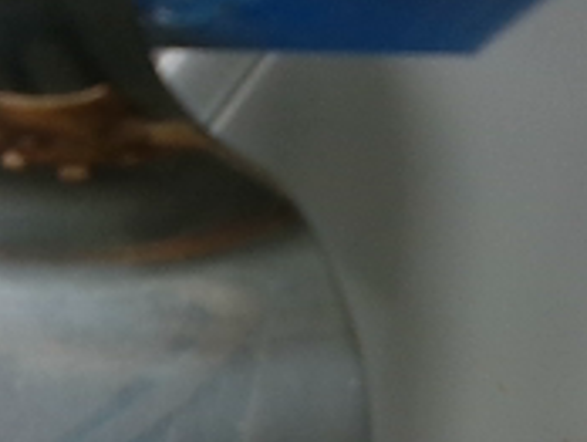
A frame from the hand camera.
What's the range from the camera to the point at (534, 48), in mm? 123
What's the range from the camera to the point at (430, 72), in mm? 122
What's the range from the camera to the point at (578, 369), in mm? 136
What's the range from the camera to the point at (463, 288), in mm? 131
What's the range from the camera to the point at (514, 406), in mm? 137
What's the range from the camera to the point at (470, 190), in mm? 127
